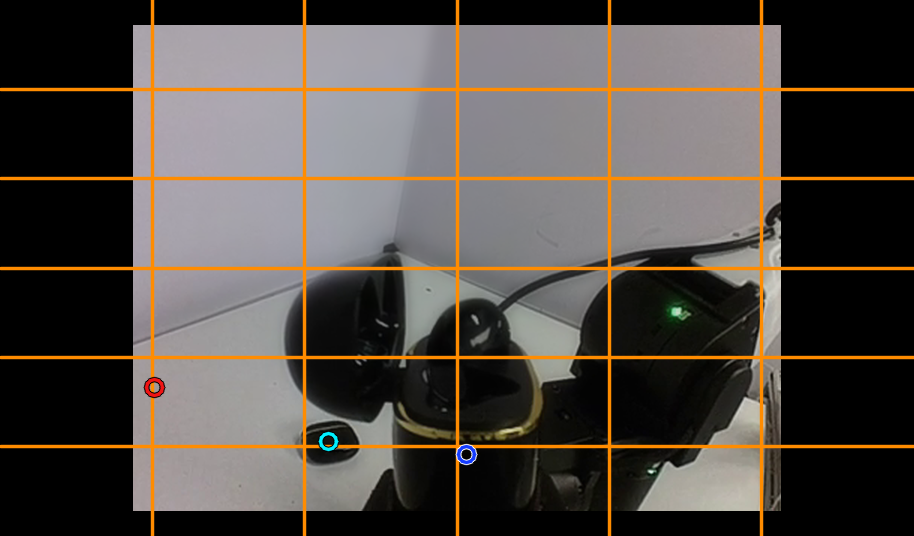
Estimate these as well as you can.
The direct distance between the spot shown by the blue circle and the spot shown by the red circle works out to 21.1 in.
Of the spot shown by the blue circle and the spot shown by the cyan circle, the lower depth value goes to the spot shown by the blue circle.
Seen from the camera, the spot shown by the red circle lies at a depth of 19.0 in.
